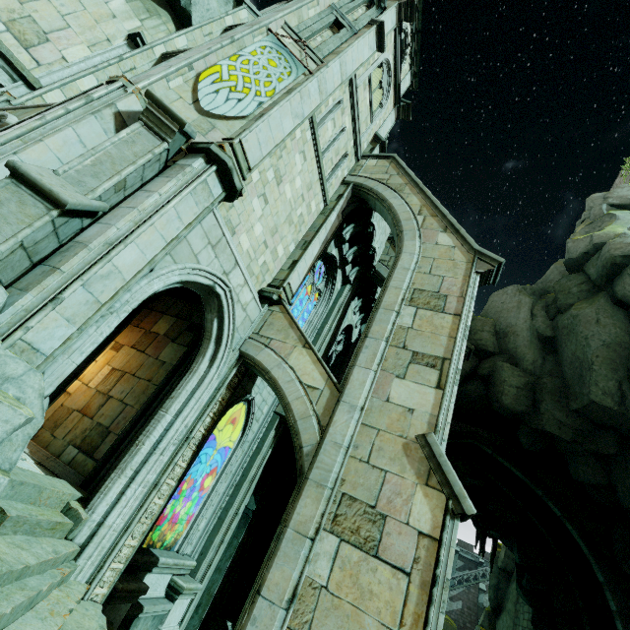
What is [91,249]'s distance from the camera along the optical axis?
15.1 ft

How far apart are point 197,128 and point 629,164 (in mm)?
27539

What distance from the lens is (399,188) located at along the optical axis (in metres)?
11.9

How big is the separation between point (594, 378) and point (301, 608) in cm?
1440

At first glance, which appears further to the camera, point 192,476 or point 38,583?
point 192,476

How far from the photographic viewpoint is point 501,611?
26.8 m

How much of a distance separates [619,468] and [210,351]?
669 inches

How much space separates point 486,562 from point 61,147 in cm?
6236

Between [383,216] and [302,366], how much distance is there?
7027 mm

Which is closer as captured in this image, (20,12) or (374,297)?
(20,12)

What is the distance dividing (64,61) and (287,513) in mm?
12726

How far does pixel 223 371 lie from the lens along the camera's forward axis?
7.88m

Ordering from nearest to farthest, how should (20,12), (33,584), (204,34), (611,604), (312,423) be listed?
(33,584)
(312,423)
(20,12)
(204,34)
(611,604)

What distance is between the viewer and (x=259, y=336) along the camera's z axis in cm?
855

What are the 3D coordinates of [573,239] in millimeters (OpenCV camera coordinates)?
(13971, -4072, 17031)

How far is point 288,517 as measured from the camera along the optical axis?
5641 millimetres

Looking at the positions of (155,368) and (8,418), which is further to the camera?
(155,368)

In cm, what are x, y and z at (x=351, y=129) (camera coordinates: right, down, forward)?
(150, -756, 1283)

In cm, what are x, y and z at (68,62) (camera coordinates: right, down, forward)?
(-684, -700, 873)

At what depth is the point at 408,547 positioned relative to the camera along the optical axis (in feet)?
16.7

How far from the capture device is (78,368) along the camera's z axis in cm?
979

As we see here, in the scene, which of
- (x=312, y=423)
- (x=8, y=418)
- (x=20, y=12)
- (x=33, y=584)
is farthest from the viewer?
(x=20, y=12)

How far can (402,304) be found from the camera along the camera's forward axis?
26.9 feet
